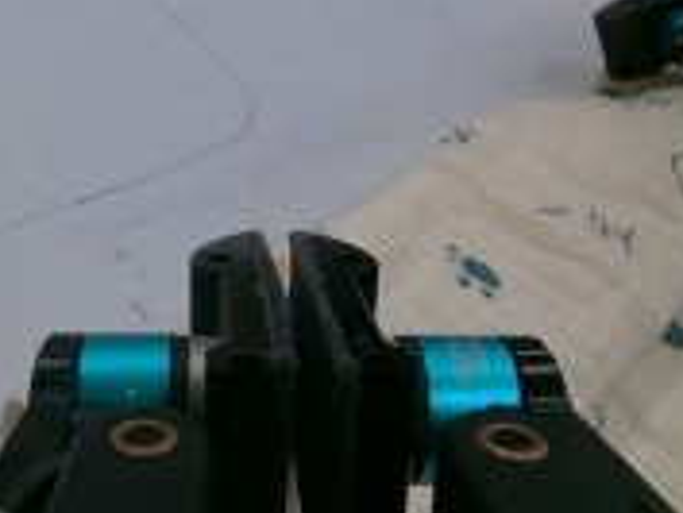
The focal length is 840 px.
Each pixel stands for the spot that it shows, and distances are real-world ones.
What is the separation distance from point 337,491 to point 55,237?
0.127 metres

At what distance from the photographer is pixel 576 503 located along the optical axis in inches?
2.64

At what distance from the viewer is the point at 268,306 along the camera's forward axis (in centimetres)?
8.9

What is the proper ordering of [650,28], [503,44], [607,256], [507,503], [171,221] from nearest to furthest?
[507,503] → [171,221] → [607,256] → [650,28] → [503,44]

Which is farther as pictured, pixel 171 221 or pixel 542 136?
pixel 542 136

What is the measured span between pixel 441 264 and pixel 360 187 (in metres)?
0.039

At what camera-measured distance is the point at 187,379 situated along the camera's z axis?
0.267 ft

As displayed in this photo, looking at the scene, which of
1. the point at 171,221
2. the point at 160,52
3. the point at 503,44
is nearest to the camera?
the point at 171,221

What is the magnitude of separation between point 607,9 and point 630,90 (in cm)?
3.9

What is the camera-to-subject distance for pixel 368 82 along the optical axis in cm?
28.6

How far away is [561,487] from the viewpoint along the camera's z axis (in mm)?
69

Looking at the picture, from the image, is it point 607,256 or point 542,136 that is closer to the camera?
point 607,256

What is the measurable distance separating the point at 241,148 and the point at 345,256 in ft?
0.465

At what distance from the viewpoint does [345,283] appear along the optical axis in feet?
0.308

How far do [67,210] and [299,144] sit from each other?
78mm

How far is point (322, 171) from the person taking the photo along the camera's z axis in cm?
24.2

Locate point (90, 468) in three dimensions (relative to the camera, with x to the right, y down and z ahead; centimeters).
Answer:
(-2.0, 1.7, 6.4)

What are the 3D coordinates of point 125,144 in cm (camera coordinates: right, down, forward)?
(-5.8, -3.0, 21.8)

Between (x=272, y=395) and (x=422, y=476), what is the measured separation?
17 mm

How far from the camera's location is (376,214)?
0.230m

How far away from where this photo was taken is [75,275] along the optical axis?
18.0 cm

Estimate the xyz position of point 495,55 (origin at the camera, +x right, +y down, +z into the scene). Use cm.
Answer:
(5.7, -7.6, 33.4)

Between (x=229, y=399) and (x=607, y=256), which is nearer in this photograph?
(x=229, y=399)
